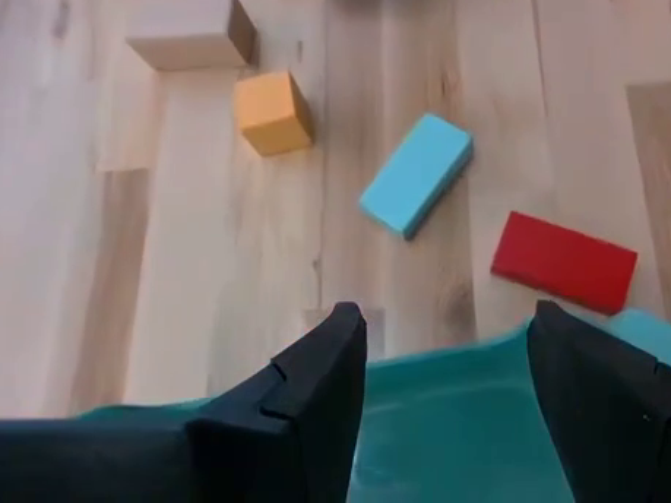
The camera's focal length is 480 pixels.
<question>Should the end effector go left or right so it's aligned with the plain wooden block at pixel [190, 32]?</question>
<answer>The lateral correction needed for the plain wooden block at pixel [190, 32] is to the left.</answer>
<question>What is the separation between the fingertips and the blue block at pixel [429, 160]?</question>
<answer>The distance from the fingertips to the blue block at pixel [429, 160] is 13.9 centimeters.</answer>
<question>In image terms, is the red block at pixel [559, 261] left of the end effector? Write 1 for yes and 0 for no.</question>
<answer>0</answer>
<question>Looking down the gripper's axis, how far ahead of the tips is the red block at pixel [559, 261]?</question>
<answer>Measured along the approach axis, the fingertips are short of the red block at pixel [559, 261] by 10.3 centimeters.</answer>
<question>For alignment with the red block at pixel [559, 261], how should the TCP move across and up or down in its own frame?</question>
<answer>To line the gripper up with the red block at pixel [559, 261] in its own frame, it should move 6.1 centimeters right and 2.5 centimeters down.</answer>
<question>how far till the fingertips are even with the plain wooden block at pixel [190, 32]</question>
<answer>Measured along the approach axis, the fingertips are short of the plain wooden block at pixel [190, 32] by 18.2 centimeters.</answer>
